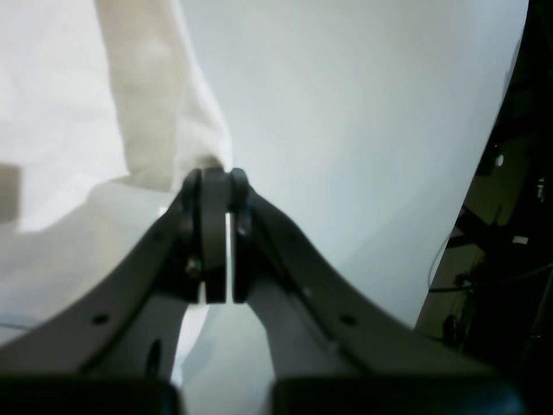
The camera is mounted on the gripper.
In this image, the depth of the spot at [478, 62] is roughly 14.5 in.
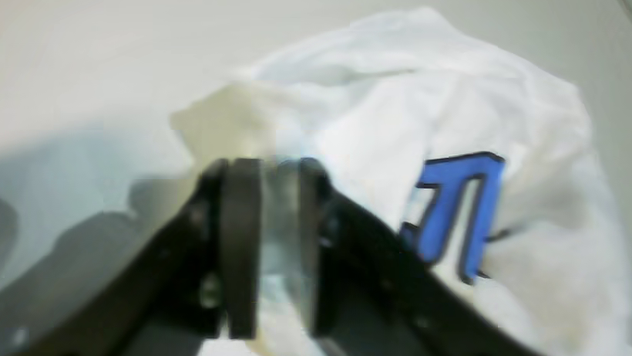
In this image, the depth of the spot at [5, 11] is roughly 7.8 in.
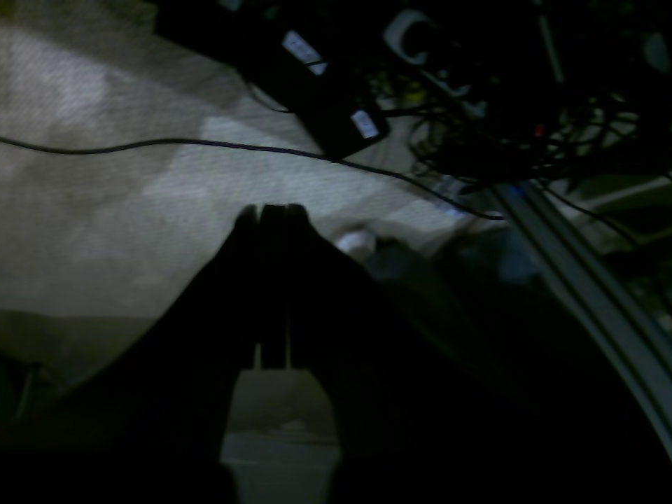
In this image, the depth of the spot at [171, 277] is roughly 32.8 in.
